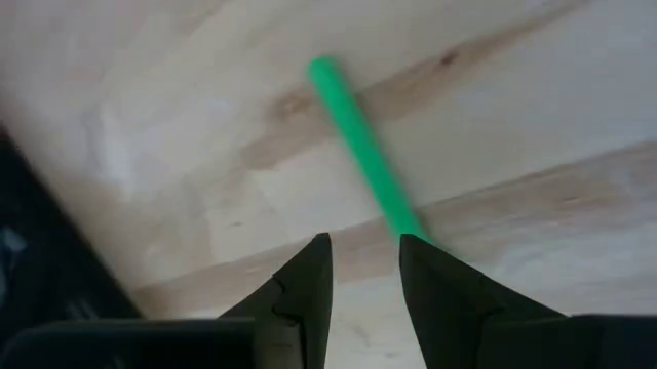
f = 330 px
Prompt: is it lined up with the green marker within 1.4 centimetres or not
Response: No.

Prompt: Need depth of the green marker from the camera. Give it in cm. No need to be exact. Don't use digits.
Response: Twelve centimetres.

